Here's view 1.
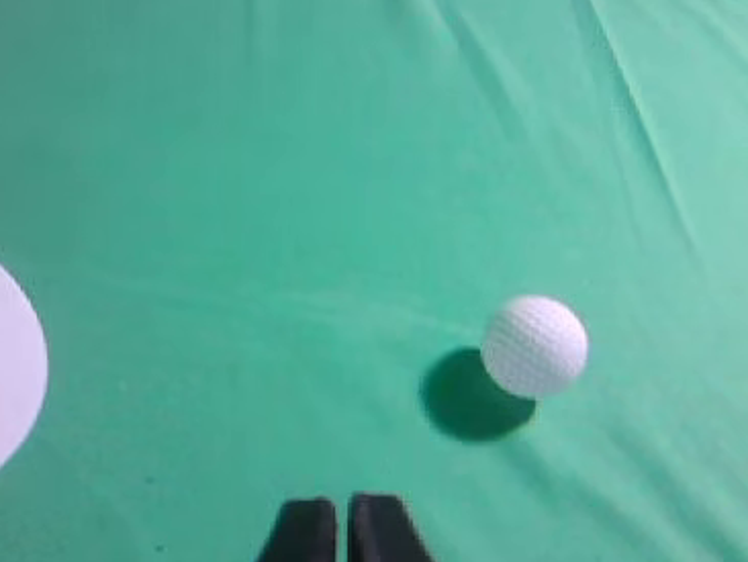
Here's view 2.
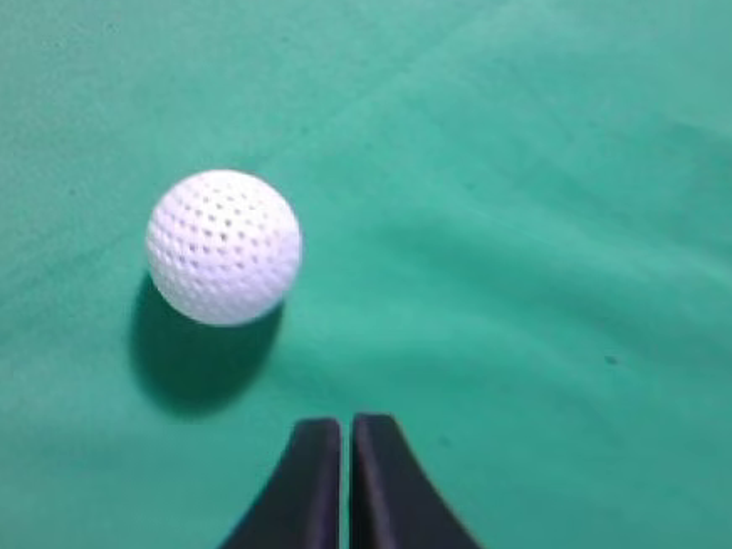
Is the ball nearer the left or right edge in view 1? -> right
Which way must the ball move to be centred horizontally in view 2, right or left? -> right
